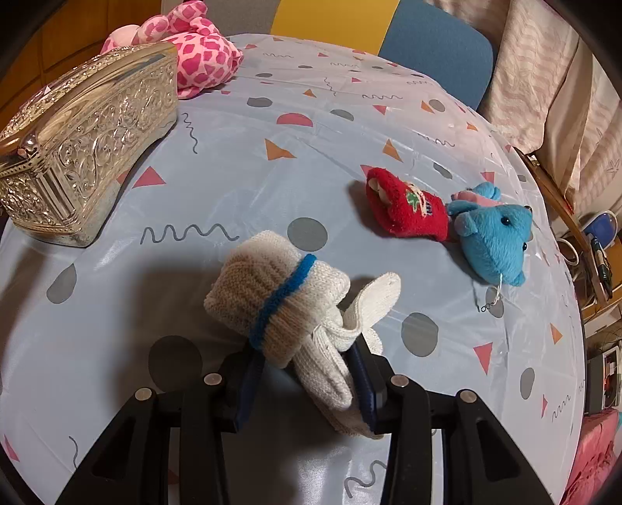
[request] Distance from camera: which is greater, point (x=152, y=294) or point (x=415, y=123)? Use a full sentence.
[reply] Out of point (x=152, y=294) and point (x=415, y=123), the one further from the camera is point (x=415, y=123).
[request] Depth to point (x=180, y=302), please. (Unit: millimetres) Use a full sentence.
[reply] Point (x=180, y=302) lies at roughly 116 mm from the camera.
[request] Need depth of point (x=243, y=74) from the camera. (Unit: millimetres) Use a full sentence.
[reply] In this image, the depth of point (x=243, y=74) is roughly 302 mm.
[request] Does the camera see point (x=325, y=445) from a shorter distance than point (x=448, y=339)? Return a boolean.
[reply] True
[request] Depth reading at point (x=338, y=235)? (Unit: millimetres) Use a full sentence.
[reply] The distance between the lens and point (x=338, y=235) is 159 mm.
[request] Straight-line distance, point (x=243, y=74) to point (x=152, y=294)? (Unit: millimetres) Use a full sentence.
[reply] Measured in 3D, the distance from point (x=243, y=74) to point (x=152, y=294) is 406 mm.
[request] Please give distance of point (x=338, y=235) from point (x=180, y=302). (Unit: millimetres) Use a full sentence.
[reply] Point (x=180, y=302) lies at a distance from point (x=338, y=235) of about 107 mm.
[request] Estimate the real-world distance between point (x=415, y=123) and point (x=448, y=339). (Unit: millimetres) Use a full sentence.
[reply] A straight line from point (x=415, y=123) to point (x=448, y=339) would be 291 mm long.
